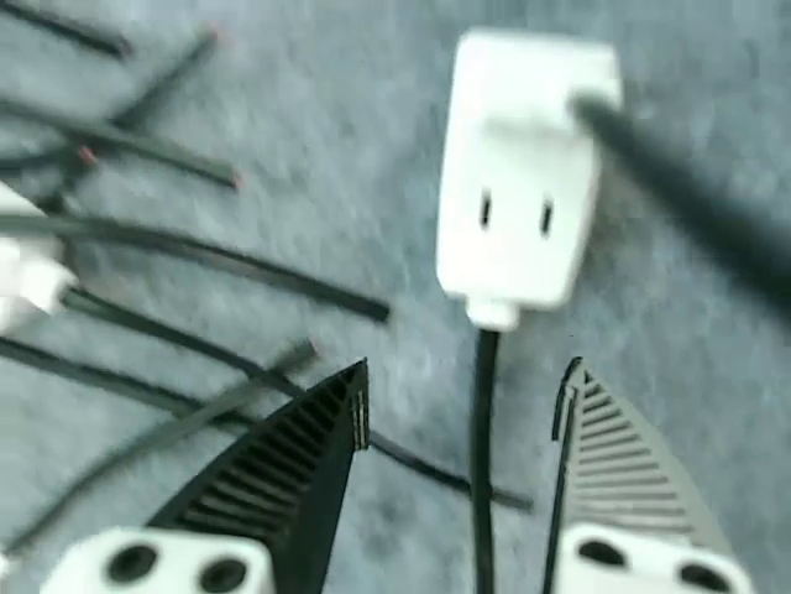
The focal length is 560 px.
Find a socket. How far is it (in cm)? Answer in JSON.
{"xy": [525, 186], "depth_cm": 10.7}
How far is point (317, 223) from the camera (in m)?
0.14
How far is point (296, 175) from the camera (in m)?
0.13
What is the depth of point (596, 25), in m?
0.12
